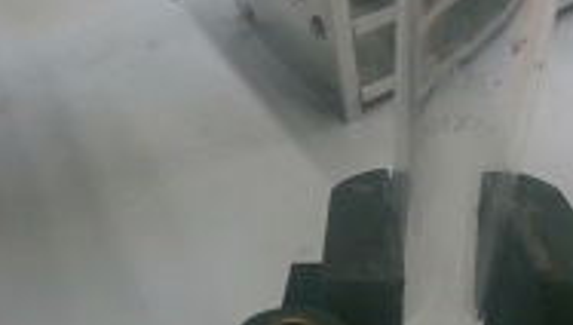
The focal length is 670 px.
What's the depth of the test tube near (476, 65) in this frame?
6.8 cm.
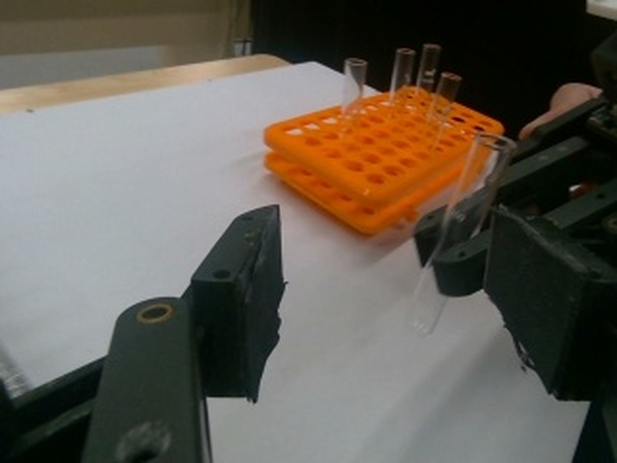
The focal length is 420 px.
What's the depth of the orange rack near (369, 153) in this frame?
33.8 cm.
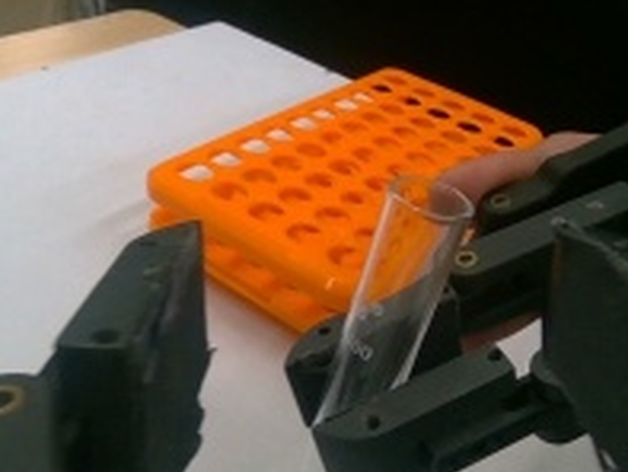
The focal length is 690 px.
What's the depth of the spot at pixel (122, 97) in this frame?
49.3 cm.
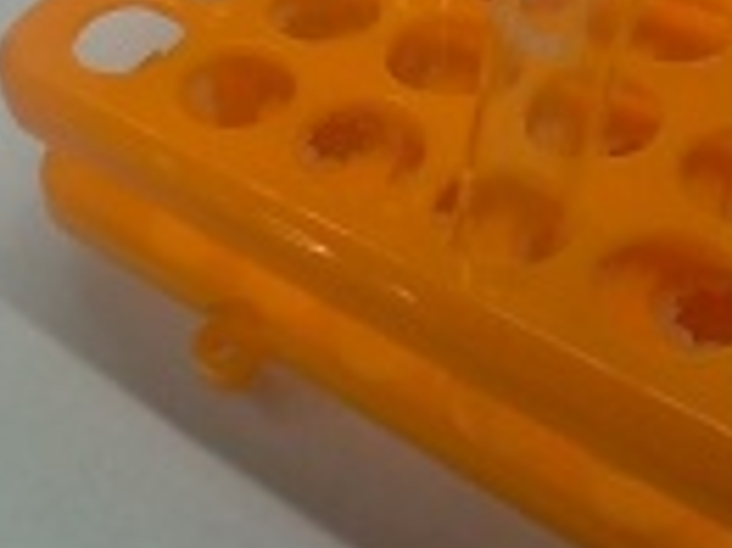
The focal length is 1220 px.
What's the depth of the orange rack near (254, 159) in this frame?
17.3 cm.
